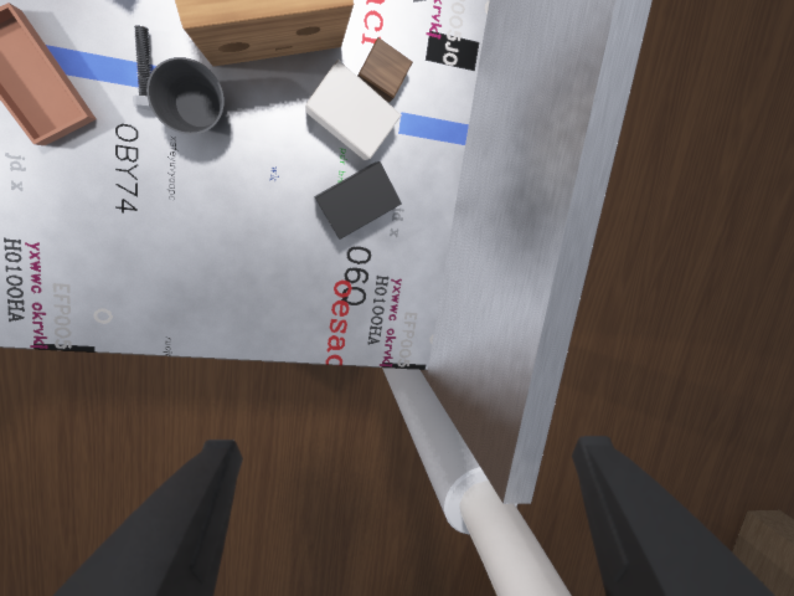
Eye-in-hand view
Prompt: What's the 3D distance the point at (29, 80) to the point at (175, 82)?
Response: 0.106 m

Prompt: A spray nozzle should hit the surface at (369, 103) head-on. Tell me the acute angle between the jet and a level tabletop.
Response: 90 deg

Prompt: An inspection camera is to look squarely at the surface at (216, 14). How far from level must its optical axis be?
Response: 90 deg

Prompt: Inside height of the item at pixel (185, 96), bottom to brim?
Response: 0.040 m

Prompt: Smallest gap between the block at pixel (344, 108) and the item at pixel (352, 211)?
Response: 0.005 m

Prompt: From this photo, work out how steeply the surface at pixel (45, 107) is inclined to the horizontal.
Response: 0 deg

